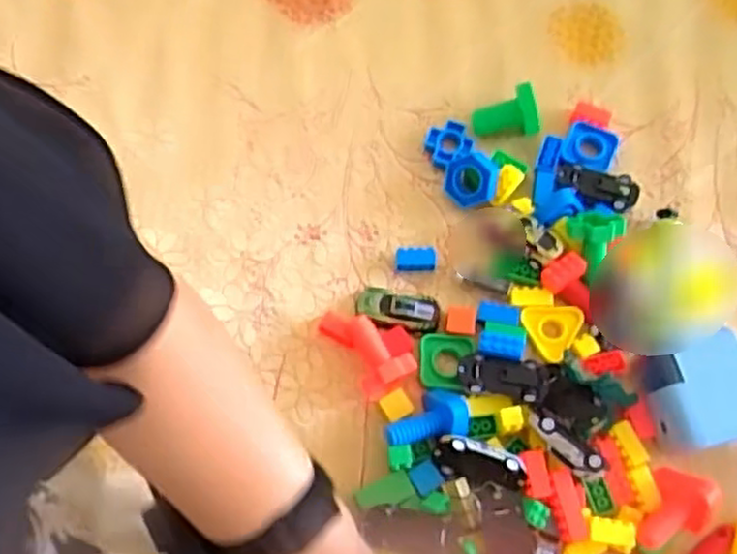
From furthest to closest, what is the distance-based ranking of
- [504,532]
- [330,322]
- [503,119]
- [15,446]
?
1. [503,119]
2. [330,322]
3. [504,532]
4. [15,446]

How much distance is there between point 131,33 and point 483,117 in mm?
328

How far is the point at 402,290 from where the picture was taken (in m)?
0.59

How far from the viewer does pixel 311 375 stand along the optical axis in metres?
0.56

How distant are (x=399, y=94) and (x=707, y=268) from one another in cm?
29.6

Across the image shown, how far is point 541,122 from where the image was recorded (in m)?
0.63

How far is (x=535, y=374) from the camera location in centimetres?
53.6

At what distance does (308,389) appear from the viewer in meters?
0.56

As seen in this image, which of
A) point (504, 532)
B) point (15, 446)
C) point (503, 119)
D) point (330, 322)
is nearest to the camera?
point (15, 446)

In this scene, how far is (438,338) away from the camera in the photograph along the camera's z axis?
0.57 meters

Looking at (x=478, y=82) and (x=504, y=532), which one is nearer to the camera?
(x=504, y=532)

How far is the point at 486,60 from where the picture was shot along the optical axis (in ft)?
2.15

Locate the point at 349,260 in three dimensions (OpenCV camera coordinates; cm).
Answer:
(-1.6, -1.4, 60.3)

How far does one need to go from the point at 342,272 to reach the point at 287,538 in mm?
269

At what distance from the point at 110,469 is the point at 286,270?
0.20 metres

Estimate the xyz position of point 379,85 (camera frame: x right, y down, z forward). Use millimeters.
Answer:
(9, -172, 654)

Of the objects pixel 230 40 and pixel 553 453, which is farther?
pixel 230 40

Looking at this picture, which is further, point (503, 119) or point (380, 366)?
point (503, 119)

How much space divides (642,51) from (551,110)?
0.11 metres

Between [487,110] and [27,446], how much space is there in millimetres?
489

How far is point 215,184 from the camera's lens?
2.005 feet

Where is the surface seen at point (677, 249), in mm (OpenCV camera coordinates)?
(249, -22, 593)

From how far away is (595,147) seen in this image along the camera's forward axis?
0.63 meters
